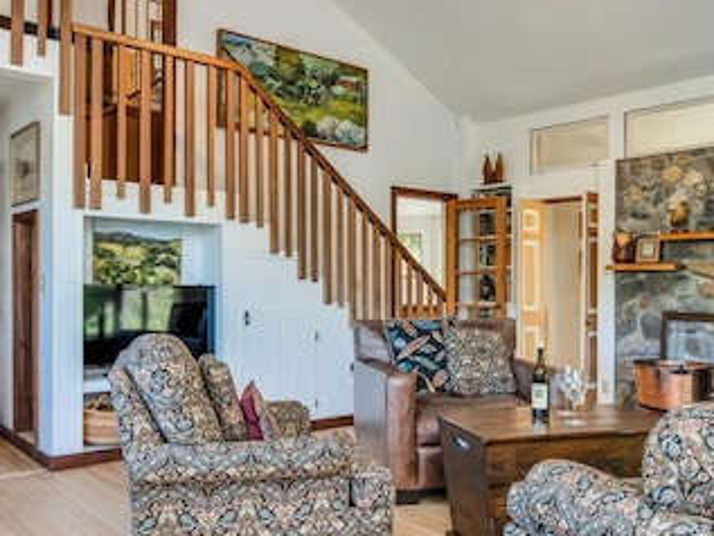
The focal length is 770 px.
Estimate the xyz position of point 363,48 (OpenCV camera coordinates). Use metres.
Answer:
(0.08, -2.33, 7.91)

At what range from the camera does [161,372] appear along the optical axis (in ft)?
9.70

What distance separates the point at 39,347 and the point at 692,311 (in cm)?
489

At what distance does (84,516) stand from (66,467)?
109 centimetres

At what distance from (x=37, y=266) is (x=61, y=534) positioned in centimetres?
222

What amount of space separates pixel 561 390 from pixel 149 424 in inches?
79.9

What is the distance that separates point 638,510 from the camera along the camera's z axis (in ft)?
6.72

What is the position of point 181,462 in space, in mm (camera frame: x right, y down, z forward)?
(-610, 672, 2804)

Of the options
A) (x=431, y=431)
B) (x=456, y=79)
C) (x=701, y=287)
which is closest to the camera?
(x=431, y=431)

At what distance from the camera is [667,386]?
5.57 metres

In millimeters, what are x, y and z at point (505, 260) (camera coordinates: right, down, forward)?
(1479, -90, 7562)

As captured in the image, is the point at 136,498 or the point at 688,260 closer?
the point at 136,498

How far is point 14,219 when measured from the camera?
19.1ft

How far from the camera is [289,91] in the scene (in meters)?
7.35

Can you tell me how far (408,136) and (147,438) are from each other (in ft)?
19.1

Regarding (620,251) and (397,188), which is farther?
(397,188)

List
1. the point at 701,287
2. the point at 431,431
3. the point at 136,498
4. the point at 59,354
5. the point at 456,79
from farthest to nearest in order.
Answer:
the point at 456,79 → the point at 701,287 → the point at 59,354 → the point at 431,431 → the point at 136,498

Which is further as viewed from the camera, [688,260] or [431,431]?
[688,260]

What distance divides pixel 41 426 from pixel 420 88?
5.07 meters

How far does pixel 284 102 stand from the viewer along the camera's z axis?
24.0 ft

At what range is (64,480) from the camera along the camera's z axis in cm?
487

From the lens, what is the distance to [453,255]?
27.1 feet

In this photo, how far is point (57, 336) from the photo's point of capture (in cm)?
512
